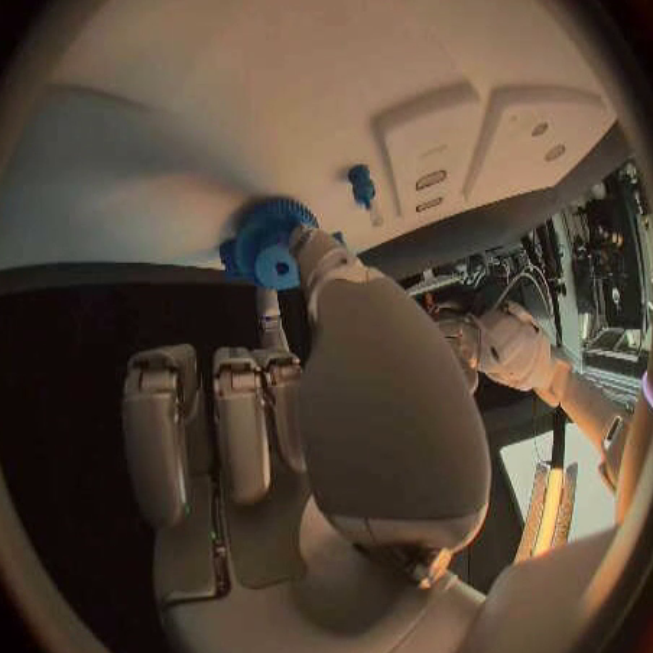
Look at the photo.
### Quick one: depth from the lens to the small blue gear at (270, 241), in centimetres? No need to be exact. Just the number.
12

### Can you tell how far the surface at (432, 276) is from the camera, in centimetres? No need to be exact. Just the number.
141

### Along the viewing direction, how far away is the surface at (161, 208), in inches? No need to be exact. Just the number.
3

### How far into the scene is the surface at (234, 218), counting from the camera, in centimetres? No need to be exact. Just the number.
11

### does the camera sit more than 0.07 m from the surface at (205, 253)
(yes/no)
Yes

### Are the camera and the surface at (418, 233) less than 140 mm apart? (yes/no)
No

